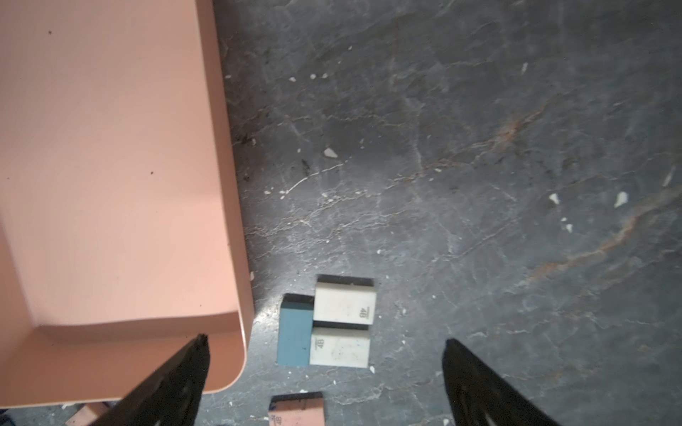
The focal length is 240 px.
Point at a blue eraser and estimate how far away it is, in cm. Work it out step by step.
Pixel: (295, 311)
Edge pixels: (292, 365), (297, 301)
Size in the image = sqrt((297 - 292)^2 + (365 - 301)^2) = 64 px
True size ≈ 4.7 cm
Depth = focal length * true size / size in the image = 240 * 4.7 / 64 = 17.6 cm
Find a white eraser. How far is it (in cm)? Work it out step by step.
Pixel: (339, 347)
Edge pixels: (311, 345), (369, 349)
Size in the image = sqrt((369 - 311)^2 + (349 - 345)^2) = 58 px
True size ≈ 4.4 cm
Depth = focal length * true size / size in the image = 240 * 4.4 / 58 = 18.2 cm
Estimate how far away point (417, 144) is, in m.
0.17
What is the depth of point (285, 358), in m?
0.18
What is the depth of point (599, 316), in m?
0.19
